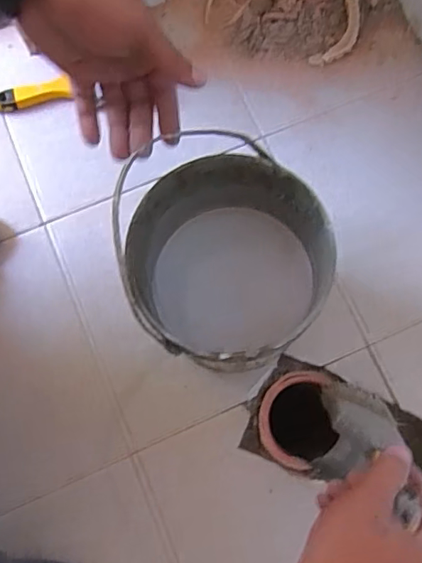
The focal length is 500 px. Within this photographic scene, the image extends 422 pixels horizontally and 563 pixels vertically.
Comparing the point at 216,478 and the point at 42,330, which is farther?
the point at 42,330

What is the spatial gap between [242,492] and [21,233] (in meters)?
0.412

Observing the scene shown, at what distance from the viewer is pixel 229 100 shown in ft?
2.228

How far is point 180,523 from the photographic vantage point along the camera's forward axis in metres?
0.555

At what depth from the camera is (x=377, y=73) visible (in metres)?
0.683

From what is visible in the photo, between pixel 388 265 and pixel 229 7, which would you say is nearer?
pixel 388 265

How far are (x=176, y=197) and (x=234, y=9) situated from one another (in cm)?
40.8

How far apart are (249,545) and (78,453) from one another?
0.214m

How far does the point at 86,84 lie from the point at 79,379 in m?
0.337

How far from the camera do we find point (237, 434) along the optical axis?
576 millimetres

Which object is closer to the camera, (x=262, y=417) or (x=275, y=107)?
(x=262, y=417)

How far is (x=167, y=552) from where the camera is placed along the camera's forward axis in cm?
54.8

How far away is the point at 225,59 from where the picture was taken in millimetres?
695

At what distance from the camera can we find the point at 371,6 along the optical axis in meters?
0.694

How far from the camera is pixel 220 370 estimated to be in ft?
1.925

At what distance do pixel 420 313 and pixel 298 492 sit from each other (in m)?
0.254

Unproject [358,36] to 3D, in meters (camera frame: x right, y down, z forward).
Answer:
(0.207, -0.342, 0.690)

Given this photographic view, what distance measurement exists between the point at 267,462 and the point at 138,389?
0.549 ft

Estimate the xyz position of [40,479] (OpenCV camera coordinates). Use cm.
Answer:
(-18.7, 21.9, 57.5)

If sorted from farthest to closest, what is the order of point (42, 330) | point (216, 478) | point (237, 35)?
point (237, 35)
point (42, 330)
point (216, 478)

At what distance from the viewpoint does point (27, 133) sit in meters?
0.687

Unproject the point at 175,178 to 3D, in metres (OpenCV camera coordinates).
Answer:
(-0.030, -0.089, 0.440)

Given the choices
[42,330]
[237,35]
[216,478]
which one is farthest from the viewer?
[237,35]
